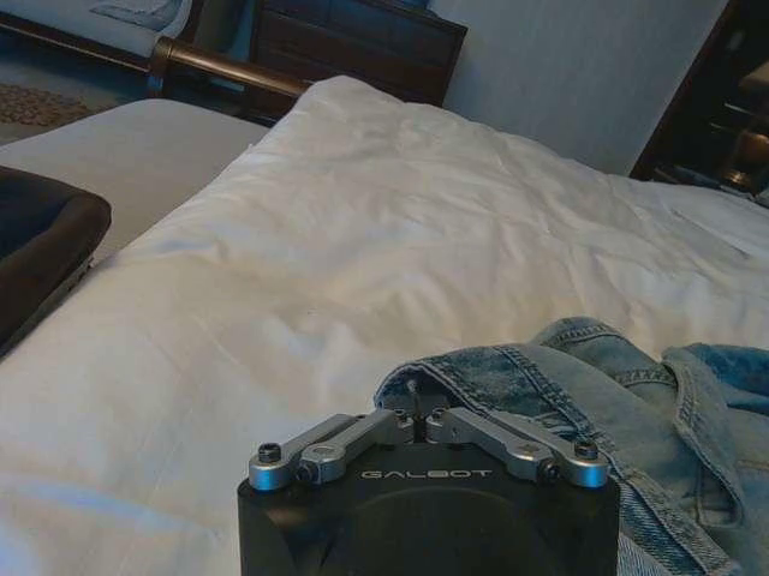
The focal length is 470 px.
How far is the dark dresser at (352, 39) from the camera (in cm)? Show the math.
Actual span ≈ 113.1 cm
Endpoints: (255, 20), (456, 61)
Span in the image = √((456 - 255)² + (61 - 20)²) = 205 px
Depth = focal length × actual span / span in the image = 470 × 113.1 / 205 = 259.3 cm
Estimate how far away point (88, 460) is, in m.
0.20
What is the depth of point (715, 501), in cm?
26.9
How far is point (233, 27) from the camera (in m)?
2.71
